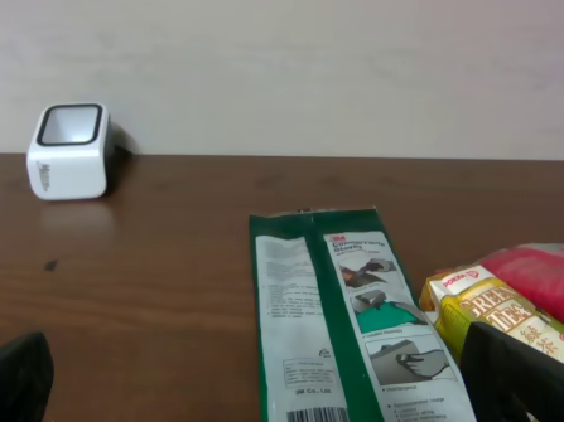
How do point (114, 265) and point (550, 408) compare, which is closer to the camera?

Point (550, 408).

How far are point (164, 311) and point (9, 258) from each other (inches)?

7.1 inches.

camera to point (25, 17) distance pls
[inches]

19.9 inches.

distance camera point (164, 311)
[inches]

13.1 inches.

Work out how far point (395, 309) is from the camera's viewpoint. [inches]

12.8 inches.

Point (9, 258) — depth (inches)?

14.9 inches.

